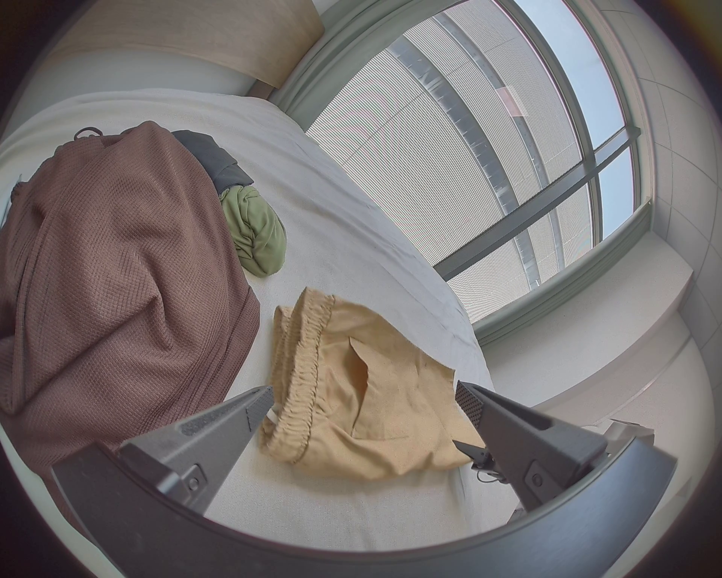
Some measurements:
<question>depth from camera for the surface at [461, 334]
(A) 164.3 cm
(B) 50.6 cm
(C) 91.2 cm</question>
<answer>(C) 91.2 cm</answer>
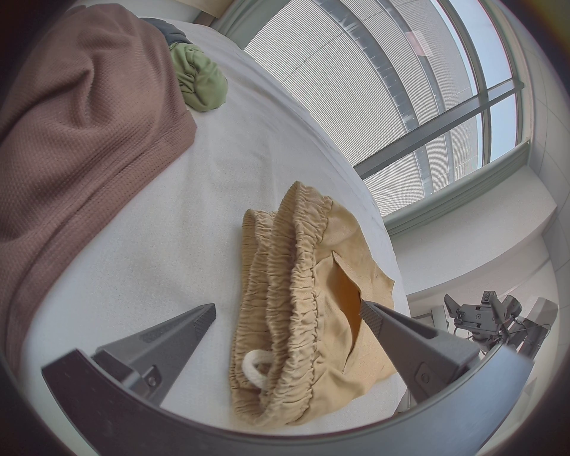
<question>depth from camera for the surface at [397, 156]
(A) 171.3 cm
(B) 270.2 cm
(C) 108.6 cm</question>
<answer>(C) 108.6 cm</answer>
